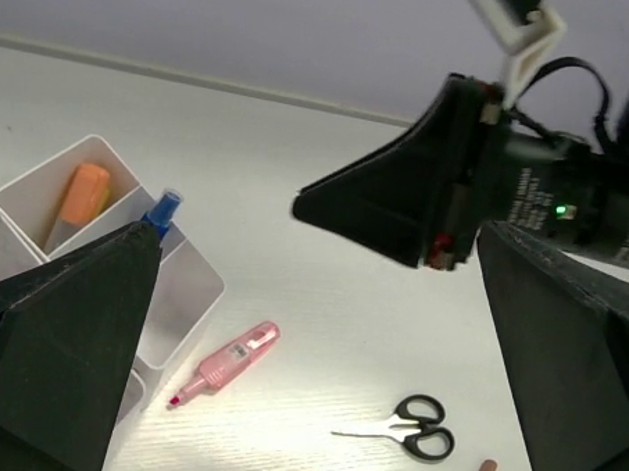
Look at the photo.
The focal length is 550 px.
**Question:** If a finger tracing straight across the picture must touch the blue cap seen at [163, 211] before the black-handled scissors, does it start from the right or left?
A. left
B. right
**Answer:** A

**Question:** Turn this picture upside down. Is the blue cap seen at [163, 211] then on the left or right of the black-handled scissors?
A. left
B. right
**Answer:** B

